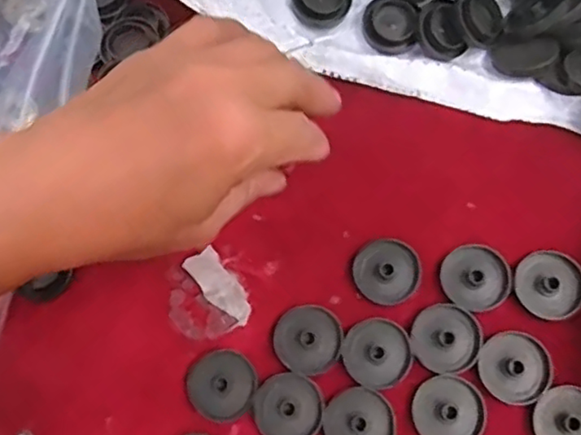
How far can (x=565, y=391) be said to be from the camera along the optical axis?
29.0 cm

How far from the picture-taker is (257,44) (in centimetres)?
25.9

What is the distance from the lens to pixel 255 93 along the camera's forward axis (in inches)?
9.48

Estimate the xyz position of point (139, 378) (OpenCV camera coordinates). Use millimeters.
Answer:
(-75, 80, 309)

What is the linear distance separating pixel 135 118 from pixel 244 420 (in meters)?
0.157

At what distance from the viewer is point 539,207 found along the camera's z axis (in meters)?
0.317

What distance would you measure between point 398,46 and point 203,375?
0.201m

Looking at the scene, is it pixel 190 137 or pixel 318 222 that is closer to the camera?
pixel 190 137

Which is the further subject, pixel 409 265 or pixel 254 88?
pixel 409 265

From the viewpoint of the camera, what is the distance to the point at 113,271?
1.064 feet

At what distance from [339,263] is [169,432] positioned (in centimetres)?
11.7

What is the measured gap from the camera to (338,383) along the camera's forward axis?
0.298 m

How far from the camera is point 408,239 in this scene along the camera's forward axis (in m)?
0.319

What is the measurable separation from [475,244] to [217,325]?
0.136m

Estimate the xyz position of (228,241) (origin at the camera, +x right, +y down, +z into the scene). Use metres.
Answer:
(-0.032, 0.013, 0.326)

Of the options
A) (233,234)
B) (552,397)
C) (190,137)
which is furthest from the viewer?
(233,234)

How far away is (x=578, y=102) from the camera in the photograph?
326 millimetres

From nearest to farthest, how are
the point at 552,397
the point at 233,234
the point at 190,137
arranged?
the point at 190,137
the point at 552,397
the point at 233,234

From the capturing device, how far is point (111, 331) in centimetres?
31.5

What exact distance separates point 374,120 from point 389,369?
0.132 metres

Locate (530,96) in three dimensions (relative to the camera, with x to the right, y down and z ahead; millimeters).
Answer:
(126, -64, 329)

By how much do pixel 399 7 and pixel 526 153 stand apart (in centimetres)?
10.4

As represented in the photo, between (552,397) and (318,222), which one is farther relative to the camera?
(318,222)
